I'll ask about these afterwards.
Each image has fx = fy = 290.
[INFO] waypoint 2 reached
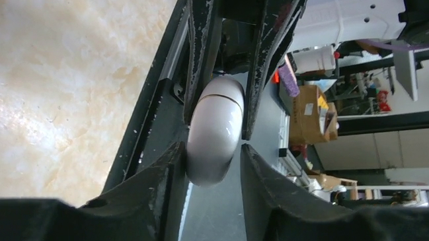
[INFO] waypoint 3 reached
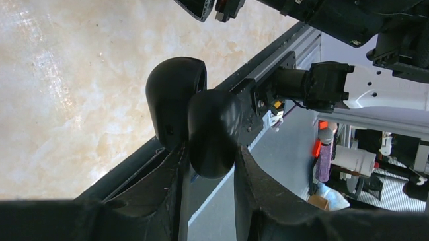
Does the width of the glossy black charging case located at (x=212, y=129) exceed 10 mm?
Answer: yes
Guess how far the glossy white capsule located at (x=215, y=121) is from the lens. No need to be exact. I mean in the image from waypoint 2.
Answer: 120 mm
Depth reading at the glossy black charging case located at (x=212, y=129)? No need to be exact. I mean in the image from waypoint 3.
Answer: 114 mm
